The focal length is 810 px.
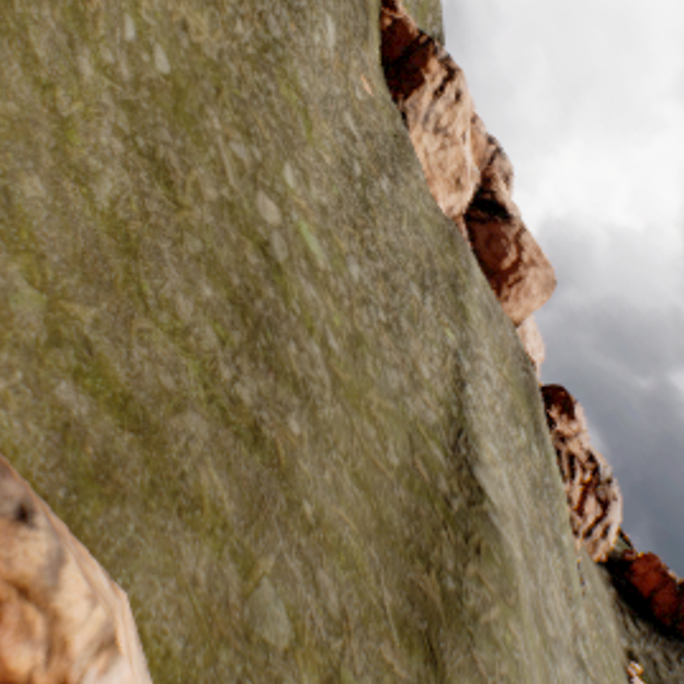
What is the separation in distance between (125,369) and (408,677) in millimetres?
9393

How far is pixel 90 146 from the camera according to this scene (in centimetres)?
1761

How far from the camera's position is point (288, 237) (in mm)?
26039

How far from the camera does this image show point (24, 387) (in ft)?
42.9

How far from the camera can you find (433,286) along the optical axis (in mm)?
39424

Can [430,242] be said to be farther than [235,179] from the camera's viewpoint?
Yes

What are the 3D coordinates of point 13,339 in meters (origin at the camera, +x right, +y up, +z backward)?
(-5.18, 0.15, -13.30)

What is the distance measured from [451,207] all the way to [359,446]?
32675 millimetres

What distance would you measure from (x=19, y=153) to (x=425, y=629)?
14424 mm

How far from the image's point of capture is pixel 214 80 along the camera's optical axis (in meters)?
25.5

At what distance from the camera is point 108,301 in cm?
1620

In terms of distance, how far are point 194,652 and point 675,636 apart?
5540 cm

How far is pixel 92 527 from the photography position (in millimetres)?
13120

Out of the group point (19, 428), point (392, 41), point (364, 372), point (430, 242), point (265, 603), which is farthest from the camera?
point (392, 41)

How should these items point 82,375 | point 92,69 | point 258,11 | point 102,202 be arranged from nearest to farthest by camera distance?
point 82,375 → point 102,202 → point 92,69 → point 258,11

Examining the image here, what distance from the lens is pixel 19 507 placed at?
845 cm

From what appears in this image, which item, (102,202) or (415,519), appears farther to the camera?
(415,519)

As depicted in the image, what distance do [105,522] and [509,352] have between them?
39.1 meters

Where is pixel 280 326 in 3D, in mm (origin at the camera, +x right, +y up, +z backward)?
(-1670, 585, -22808)

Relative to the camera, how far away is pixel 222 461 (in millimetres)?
17234

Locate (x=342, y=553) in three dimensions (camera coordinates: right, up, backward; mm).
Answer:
(28, -4574, -19741)

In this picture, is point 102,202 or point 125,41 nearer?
point 102,202

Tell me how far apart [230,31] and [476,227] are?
32.8 m
